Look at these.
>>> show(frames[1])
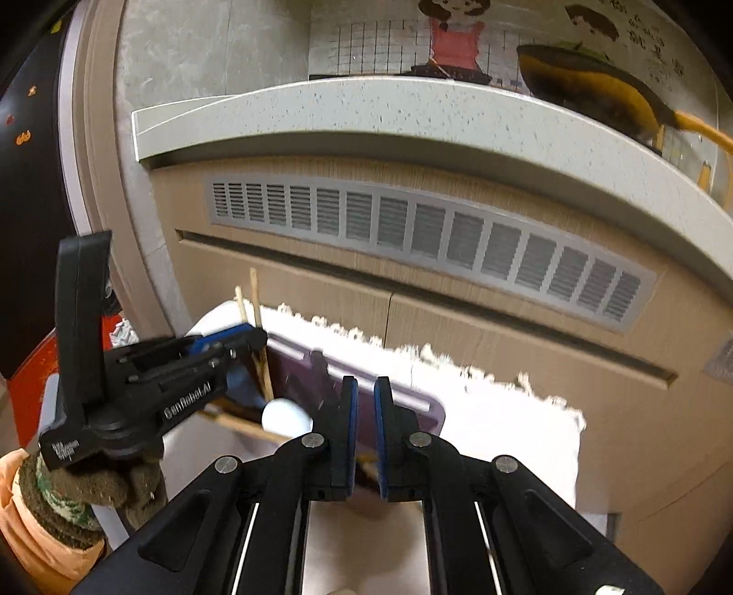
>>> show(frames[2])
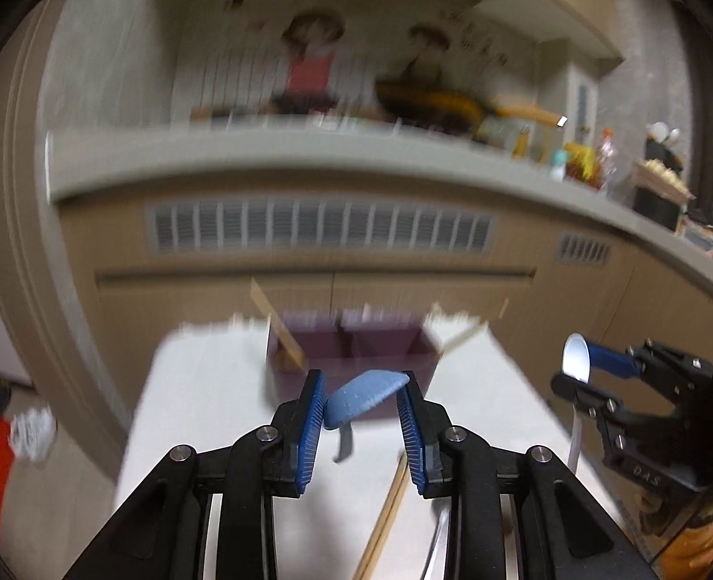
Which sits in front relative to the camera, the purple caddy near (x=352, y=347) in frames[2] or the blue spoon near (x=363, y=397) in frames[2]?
blue spoon
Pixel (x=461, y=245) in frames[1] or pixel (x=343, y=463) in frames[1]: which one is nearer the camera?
pixel (x=343, y=463) in frames[1]
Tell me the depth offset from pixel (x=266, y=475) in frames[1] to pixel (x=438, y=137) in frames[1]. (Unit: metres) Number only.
0.123
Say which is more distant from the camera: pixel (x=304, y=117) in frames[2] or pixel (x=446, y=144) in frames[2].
pixel (x=304, y=117) in frames[2]
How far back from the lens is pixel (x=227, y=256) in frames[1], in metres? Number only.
0.423
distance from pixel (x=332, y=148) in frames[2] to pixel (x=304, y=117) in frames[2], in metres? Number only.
0.602
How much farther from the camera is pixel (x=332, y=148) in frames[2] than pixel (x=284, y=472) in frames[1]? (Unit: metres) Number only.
0.290
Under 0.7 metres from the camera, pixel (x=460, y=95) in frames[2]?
yes
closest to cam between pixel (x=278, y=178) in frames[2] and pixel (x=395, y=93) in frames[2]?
pixel (x=278, y=178) in frames[2]
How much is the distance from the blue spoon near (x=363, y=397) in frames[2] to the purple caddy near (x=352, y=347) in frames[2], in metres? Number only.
0.251
